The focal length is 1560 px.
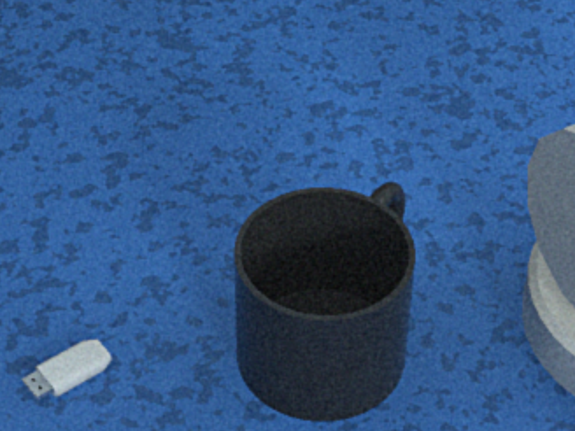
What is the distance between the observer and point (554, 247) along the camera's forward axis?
74.5 centimetres

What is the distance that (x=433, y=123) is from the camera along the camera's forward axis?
0.902 m

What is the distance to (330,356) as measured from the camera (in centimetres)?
71.7

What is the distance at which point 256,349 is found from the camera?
736mm
